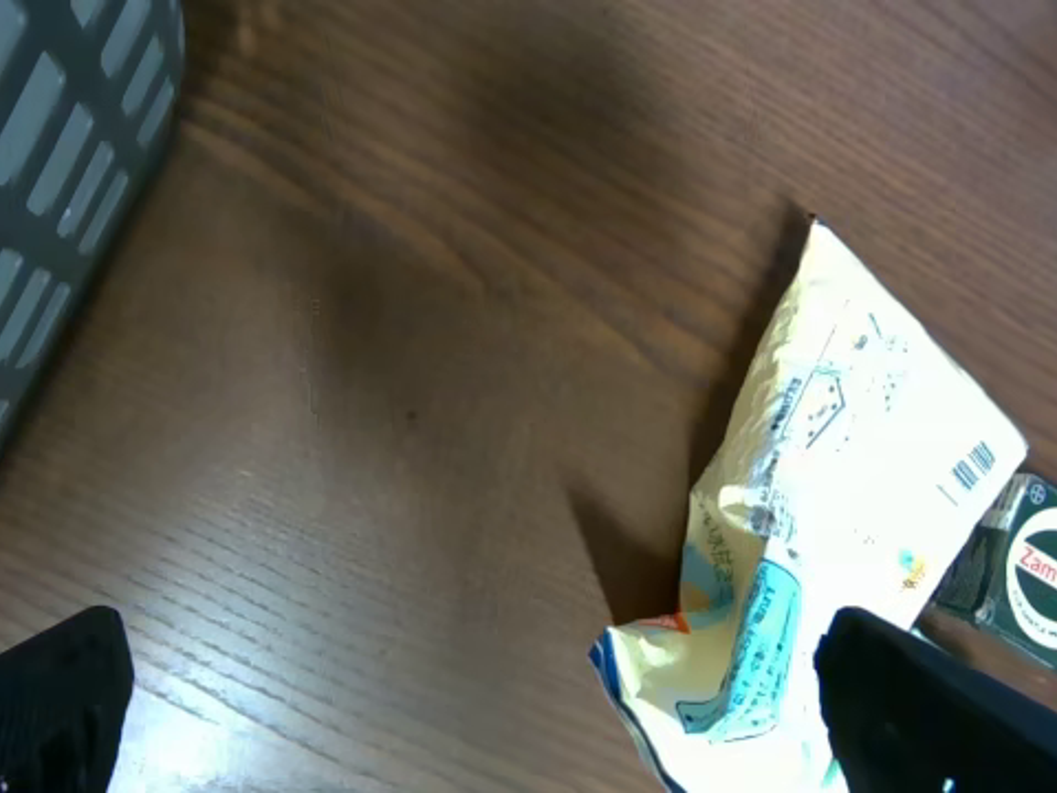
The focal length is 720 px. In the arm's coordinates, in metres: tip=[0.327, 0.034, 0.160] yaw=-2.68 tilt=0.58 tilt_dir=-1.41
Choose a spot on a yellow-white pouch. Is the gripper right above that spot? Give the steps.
Yellow-white pouch: at (870, 452)
Where the gripper would land: (373, 530)
Offset right in the image: about 0.168 m
Offset up in the image: about 0.030 m
Image right, in the arm's axes = (cos(yaw), sin(yaw)) = (cos(-2.68), sin(-2.68)) = (-0.895, -0.445)
Image up, in the arm's axes = (-sin(yaw), cos(yaw)) = (0.445, -0.895)
Move = offset right * image right + offset up * image up = 0.168 * (-0.895, -0.445) + 0.030 * (0.445, -0.895) = (-0.137, -0.102) m
Target = tip + move = (0.327, 0.034) + (-0.137, -0.102) = (0.190, -0.068) m
Length of the move = sqrt((-0.137)^2 + (-0.102)^2) = 0.171 m
Lined up (within 0.02 m)? 0.171 >= 0.02, so no
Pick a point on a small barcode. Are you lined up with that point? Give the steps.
Small barcode: at (974, 465)
Where the gripper would land: (373, 530)
Offset right in the image: about 0.218 m
Offset up in the image: about 0.025 m
Image right, in the arm's axes = (cos(yaw), sin(yaw)) = (cos(-2.68), sin(-2.68)) = (-0.895, -0.445)
Image up, in the arm's axes = (-sin(yaw), cos(yaw)) = (0.445, -0.895)
Move = offset right * image right + offset up * image up = 0.218 * (-0.895, -0.445) + 0.025 * (0.445, -0.895) = (-0.184, -0.119) m
Target = tip + move = (0.327, 0.034) + (-0.184, -0.119) = (0.143, -0.085) m
Length of the move = sqrt((-0.184)^2 + (-0.119)^2) = 0.219 m
Lined up (within 0.02 m)? 0.219 >= 0.02, so no
